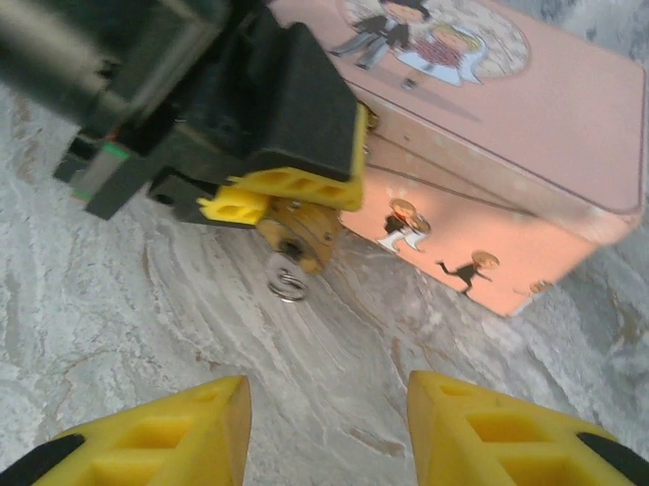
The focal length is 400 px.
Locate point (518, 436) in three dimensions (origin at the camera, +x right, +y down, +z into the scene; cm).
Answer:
(3.5, 3.5, 7.1)

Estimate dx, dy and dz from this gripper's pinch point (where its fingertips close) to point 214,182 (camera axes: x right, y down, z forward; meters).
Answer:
(-0.034, -0.054, 0.025)

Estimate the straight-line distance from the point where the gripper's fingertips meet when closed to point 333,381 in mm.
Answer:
90

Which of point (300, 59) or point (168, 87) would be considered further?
point (300, 59)

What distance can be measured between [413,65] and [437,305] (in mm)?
125

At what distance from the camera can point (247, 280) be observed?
0.202m

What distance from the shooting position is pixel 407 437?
0.170 metres

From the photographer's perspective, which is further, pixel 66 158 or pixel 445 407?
pixel 66 158

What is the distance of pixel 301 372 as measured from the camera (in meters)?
0.179

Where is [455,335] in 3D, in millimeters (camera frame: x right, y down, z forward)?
(67, 48, 205)

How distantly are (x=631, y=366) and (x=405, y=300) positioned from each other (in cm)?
13.0

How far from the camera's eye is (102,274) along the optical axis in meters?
0.189

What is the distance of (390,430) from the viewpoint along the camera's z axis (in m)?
0.170

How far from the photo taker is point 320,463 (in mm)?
158

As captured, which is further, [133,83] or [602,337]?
[602,337]

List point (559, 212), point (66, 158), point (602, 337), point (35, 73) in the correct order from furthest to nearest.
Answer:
point (602, 337)
point (559, 212)
point (66, 158)
point (35, 73)

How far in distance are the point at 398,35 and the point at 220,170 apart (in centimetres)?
15.1

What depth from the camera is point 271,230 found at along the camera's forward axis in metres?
0.136

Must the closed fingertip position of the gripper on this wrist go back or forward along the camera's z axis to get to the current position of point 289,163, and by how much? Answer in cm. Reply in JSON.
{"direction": "forward", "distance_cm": 2.1}

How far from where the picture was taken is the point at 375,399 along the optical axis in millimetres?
177

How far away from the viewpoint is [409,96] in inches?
6.92

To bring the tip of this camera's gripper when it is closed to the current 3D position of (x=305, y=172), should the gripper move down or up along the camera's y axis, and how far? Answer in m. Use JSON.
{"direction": "up", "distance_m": 0.057}

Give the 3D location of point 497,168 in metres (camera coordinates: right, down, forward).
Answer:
(0.069, -0.030, 0.159)

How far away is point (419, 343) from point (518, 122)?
0.115m

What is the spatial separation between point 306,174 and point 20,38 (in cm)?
7.6

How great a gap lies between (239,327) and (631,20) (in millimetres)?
552

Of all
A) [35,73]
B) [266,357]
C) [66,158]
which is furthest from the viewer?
[266,357]
